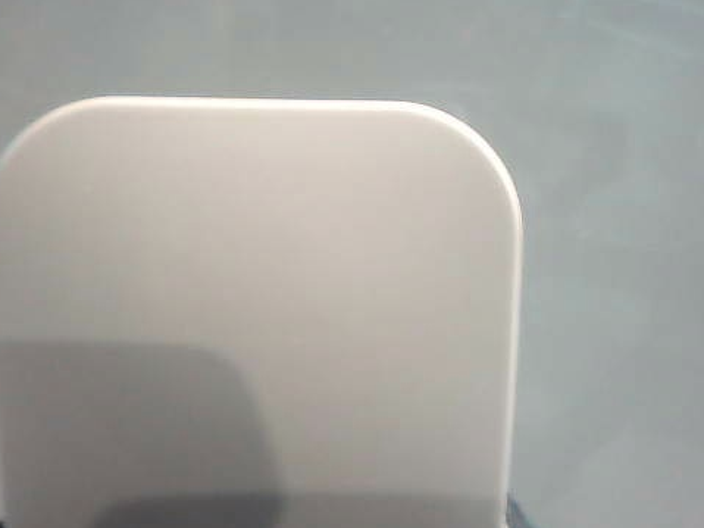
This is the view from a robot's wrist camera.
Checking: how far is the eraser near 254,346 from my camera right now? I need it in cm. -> 7.8 cm.
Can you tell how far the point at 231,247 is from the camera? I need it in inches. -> 3.0 in.
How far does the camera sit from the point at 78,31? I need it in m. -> 0.414 m.
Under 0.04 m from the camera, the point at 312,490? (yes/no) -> No.
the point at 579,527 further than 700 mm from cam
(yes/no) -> No.
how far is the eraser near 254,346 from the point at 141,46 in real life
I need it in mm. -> 386 mm.
